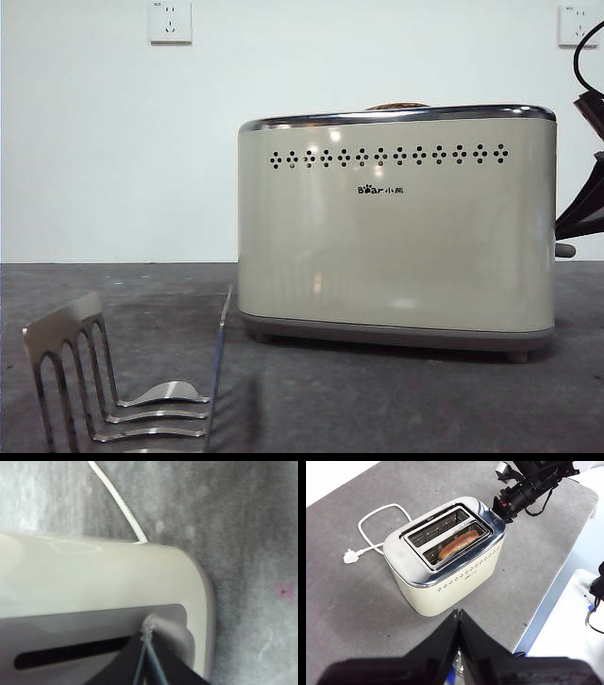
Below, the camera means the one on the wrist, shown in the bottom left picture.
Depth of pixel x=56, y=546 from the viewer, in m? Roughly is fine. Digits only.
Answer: 0.13
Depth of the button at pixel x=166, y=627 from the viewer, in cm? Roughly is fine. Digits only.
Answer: 13
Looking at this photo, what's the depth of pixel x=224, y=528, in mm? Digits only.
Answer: 185
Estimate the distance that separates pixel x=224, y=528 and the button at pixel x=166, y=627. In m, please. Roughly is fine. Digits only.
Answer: 0.09
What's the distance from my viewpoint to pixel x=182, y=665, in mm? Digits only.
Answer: 95
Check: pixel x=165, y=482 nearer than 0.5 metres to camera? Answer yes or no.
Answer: yes
